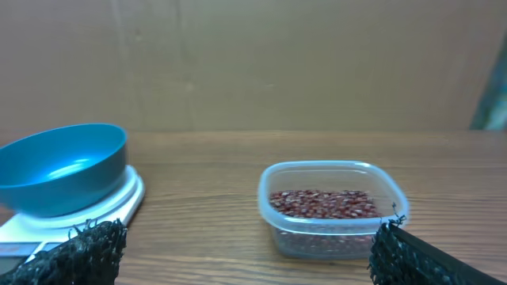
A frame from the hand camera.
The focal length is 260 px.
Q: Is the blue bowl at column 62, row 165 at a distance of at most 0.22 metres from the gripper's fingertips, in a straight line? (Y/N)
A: N
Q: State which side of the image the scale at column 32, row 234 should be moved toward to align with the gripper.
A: right
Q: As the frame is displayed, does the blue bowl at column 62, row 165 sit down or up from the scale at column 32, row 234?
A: up
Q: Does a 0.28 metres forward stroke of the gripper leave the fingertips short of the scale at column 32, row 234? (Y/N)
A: N
